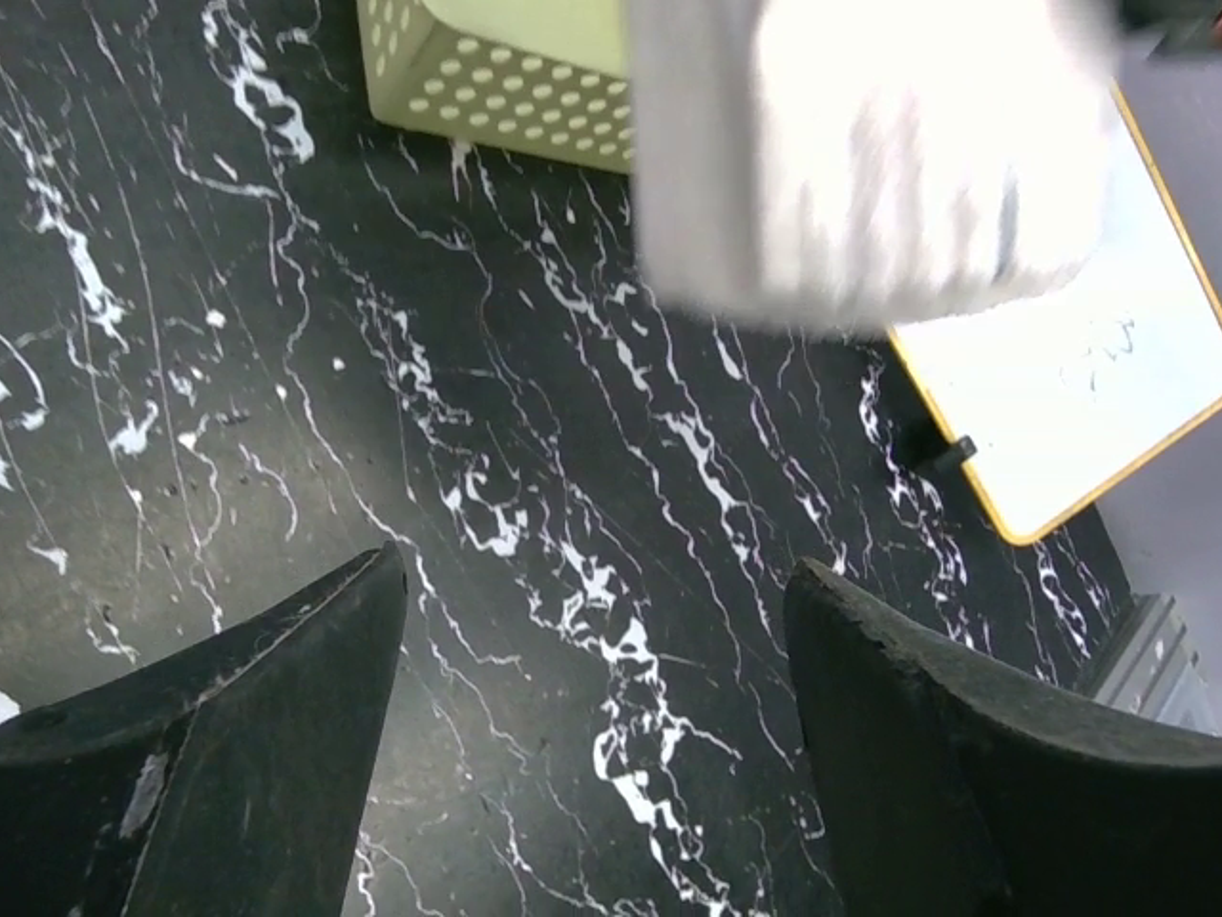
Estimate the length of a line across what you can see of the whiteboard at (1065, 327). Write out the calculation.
Actual size ≈ 20.9 cm
Edges: (937, 420), (1186, 240)
Size in the image = √((1186 − 937)² + (420 − 240)²) = 307 px
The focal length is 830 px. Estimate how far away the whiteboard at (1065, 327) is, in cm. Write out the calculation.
Distance = focal length × actual size / size in the image = 830 × 20.9 / 307 = 56.5 cm
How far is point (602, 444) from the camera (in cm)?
41.0
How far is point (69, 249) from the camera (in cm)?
29.0
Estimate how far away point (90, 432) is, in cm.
28.3
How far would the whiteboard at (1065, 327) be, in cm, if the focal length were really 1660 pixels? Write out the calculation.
Distance = focal length × actual size / size in the image = 1660 × 20.9 / 307 = 113.0 cm
